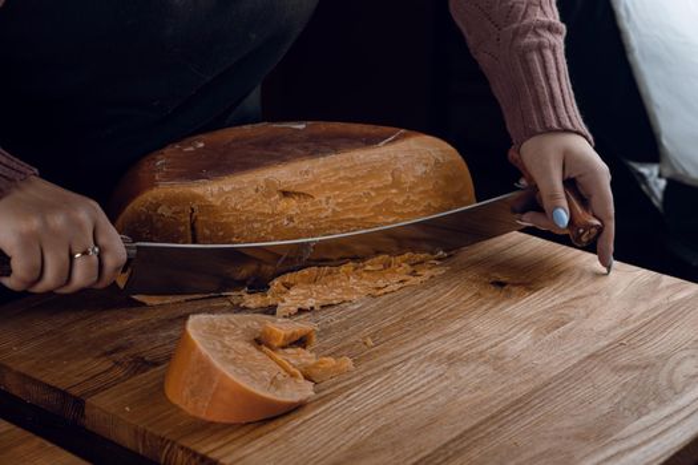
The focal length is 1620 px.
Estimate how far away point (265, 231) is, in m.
1.57
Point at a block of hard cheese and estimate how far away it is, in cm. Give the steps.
Position in the image: (287, 184)
Endpoints: (112, 202), (465, 168)
Span in pixels = sqrt((465 - 112)^2 + (202 - 168)^2) = 355 px
Actual span: about 35.0 cm
Distance from the camera = focal length * actual span / span in pixels = 1620 * 35.0 / 355 = 159.7 cm
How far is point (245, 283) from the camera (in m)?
1.52
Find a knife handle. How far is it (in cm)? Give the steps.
Position in the image: (576, 206)
Endpoints: (509, 160), (598, 234)
Span in pixels = sqrt((598 - 509)^2 + (234 - 160)^2) = 116 px
Actual span: about 11.1 cm
Distance from the camera = focal length * actual span / span in pixels = 1620 * 11.1 / 116 = 155.0 cm
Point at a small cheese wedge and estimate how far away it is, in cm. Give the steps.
Position in the image: (246, 367)
Endpoints: (165, 376), (350, 360)
Span in pixels = sqrt((350 - 165)^2 + (376 - 360)^2) = 186 px
Actual span: about 15.1 cm
Distance from the camera = focal length * actual span / span in pixels = 1620 * 15.1 / 186 = 131.5 cm
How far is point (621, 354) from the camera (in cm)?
140.2
